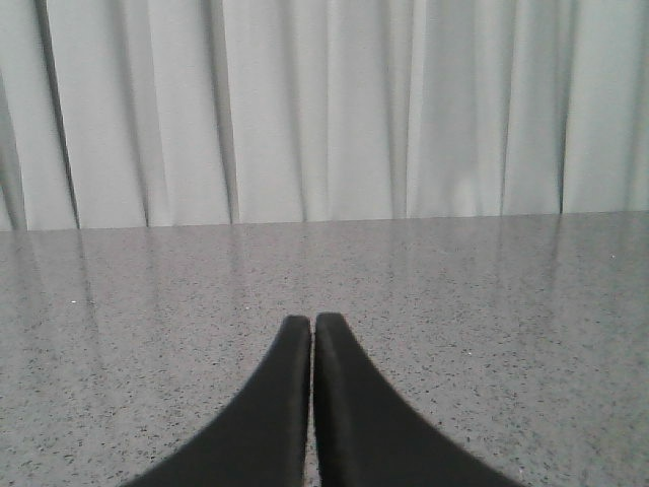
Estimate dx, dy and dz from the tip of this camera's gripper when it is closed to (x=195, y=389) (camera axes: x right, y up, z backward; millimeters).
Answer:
(-87, -96, -251)

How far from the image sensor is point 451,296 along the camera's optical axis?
50.2 centimetres

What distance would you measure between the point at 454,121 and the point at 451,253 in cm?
23.2

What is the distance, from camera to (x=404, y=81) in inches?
29.40

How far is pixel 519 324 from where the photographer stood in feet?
1.442

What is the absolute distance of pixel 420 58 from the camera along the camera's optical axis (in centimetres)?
70.9

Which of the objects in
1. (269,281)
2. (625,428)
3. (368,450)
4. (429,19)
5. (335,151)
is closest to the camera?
(368,450)

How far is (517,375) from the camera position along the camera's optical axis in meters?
0.366

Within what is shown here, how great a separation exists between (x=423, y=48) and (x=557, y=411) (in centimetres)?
52.3

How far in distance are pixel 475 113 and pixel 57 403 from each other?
2.149ft

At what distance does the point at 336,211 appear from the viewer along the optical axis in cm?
78.7

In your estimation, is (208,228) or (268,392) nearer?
(268,392)

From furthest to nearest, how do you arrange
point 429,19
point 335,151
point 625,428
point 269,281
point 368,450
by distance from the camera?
point 335,151 > point 429,19 > point 269,281 > point 625,428 > point 368,450

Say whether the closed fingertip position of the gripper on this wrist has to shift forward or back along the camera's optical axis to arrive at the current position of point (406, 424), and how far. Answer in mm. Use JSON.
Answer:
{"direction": "back", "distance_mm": 48}

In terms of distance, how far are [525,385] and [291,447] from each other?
1.110 ft

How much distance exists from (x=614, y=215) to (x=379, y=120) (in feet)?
1.234

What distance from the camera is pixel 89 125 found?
75.8 cm

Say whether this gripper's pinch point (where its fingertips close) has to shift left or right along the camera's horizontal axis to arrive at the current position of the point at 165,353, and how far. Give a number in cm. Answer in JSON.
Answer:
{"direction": "left", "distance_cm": 12.3}

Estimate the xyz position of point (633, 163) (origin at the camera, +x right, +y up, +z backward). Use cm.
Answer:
(48.6, 8.3, -76.2)

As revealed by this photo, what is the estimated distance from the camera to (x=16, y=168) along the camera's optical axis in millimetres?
799

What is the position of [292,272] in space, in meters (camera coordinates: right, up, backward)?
(-0.023, -0.063, -0.591)

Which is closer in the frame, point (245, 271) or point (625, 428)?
point (625, 428)

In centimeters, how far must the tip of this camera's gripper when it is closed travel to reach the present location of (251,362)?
29.9

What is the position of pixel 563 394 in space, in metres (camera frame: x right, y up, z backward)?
(0.172, -0.120, -0.343)

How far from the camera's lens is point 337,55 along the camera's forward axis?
72.0 centimetres

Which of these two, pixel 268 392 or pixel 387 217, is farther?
pixel 387 217

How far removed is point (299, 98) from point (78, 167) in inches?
14.02
